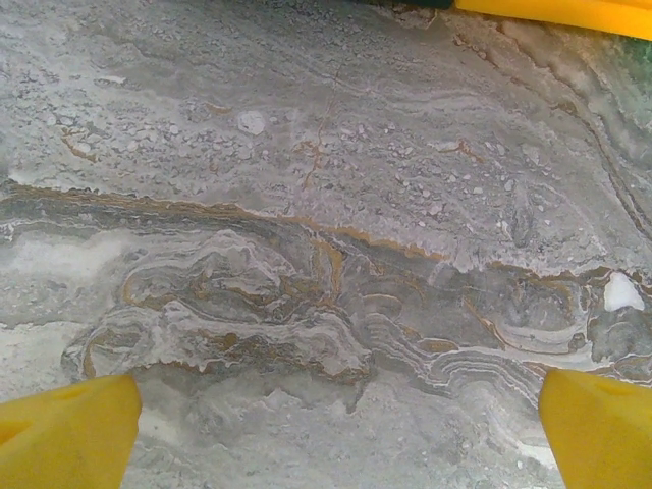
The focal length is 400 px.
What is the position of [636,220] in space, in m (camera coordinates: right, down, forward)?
(0.146, -0.012, 0.189)

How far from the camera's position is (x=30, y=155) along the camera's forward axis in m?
0.14

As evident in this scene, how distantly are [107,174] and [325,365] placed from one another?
106mm

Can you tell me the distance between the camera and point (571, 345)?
170 millimetres

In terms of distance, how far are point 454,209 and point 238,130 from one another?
0.310 ft

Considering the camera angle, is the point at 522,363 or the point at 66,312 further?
the point at 522,363

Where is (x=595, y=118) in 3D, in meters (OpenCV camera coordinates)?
(0.130, -0.062, 0.194)

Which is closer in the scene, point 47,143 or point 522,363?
point 47,143

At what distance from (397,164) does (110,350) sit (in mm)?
129

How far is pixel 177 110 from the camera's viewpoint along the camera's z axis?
0.15 m

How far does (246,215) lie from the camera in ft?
0.50

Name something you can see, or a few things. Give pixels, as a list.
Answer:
- orange bin [555, 12]

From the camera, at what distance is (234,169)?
154 millimetres

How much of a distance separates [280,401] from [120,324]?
0.203 ft

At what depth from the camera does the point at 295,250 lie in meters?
0.15

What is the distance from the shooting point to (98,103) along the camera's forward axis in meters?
0.15

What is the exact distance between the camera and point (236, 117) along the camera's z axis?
0.516ft
